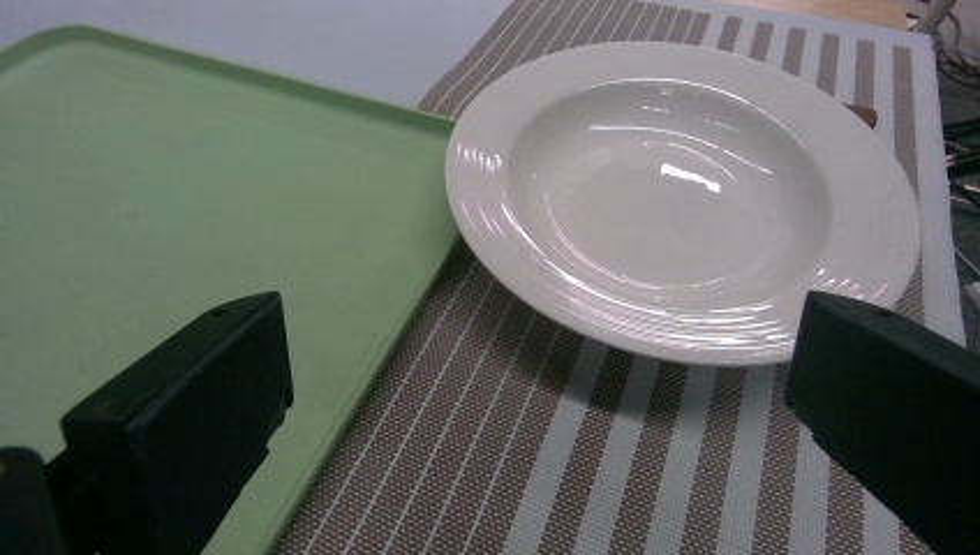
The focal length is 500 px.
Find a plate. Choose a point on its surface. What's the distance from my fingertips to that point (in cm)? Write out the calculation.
Where the fingertips would meet: at (529, 306), depth: about 11.2 cm
Plate: at (682, 193), depth: about 26.5 cm
Forward = object depth - fingertip depth = 26.5 - 11.2 = 15.3 cm
Right of the fingertips: about 9.3 cm
Down from the fingertips: about -5.1 cm
Distance = sqrt(forward^2 + right^2 + down^2) = sqrt(15.3^2 + 9.3^2 + (-5.1)^2) = 18.6 cm
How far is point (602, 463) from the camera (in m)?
0.193
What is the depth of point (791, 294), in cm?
20.7
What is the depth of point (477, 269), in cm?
25.0
